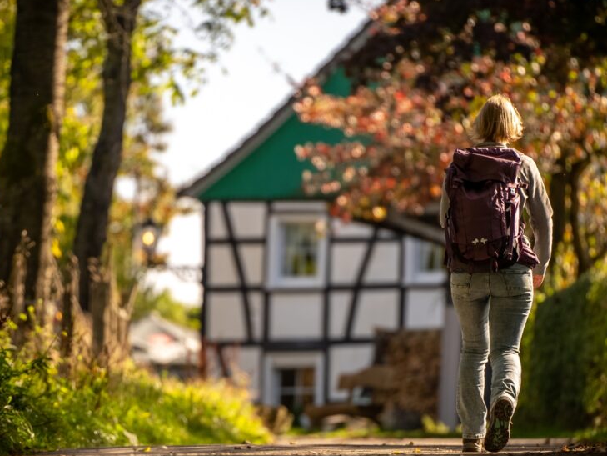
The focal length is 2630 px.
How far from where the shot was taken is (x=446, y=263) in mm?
13030

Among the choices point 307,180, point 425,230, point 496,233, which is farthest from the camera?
point 307,180

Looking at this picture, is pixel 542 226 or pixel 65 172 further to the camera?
pixel 65 172

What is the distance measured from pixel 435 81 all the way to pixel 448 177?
56.0 feet

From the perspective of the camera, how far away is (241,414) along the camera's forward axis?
1133 inches

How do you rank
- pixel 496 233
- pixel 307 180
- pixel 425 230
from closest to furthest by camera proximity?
pixel 496 233, pixel 425 230, pixel 307 180

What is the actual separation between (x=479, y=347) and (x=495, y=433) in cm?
50

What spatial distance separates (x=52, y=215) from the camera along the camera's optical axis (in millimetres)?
19694

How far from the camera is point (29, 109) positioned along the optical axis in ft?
63.9

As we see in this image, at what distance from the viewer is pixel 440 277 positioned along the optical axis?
56.6 m

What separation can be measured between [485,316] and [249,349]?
42870 mm

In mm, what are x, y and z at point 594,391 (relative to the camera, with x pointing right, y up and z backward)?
(2707, -1516, -24397)

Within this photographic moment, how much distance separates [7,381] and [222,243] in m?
40.8

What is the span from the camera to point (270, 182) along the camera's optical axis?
55.9 metres

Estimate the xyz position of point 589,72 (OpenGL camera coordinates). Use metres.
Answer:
(3.36, 1.82, -30.86)

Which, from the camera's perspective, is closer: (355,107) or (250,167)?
(355,107)

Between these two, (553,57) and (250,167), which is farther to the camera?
(250,167)

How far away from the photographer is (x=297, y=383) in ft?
186

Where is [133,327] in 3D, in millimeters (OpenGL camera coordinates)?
(-4623, -2697, -71599)

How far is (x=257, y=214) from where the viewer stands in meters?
56.5

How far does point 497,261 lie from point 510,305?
0.90 ft

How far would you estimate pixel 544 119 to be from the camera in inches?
1279

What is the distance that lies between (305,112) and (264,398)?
1282 cm
